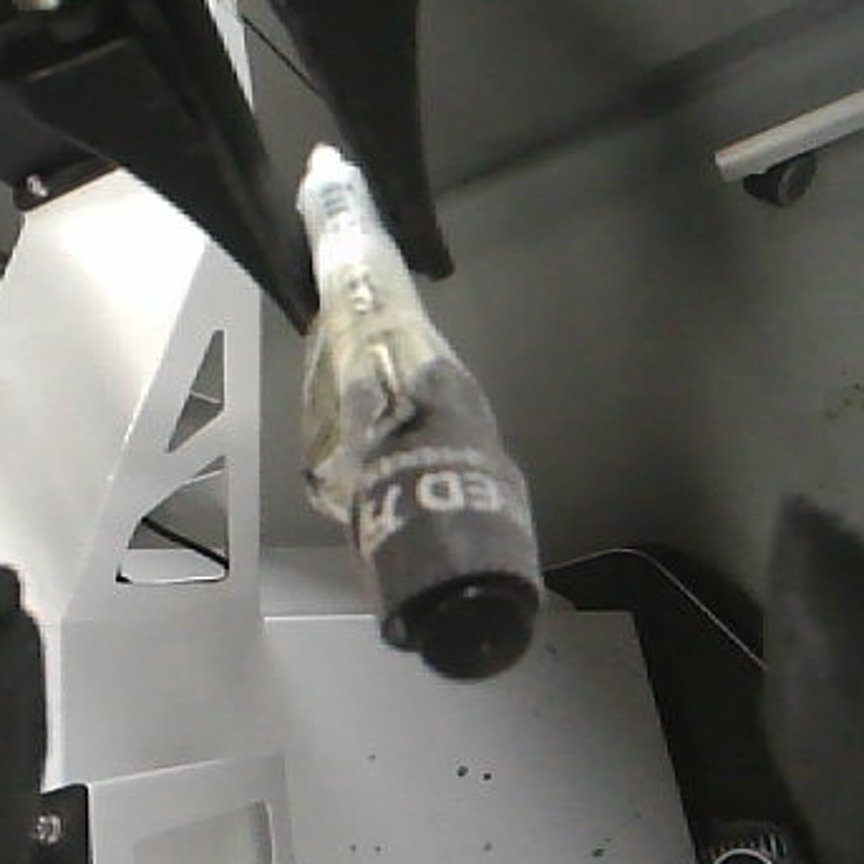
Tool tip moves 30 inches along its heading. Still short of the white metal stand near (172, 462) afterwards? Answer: no
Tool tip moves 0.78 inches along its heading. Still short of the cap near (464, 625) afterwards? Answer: no
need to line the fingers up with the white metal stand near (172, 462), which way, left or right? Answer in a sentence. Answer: Relative to the gripper, the white metal stand near (172, 462) is on the left.
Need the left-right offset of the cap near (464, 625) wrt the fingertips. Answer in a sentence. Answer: The left/right gap between the gripper fingers and the cap near (464, 625) measures 0.2 inches to the right.
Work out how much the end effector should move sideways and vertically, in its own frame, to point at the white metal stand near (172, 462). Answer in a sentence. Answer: To center the white metal stand near (172, 462) on the tool axis, the gripper moves 3.8 inches to the left and 6.9 inches down.
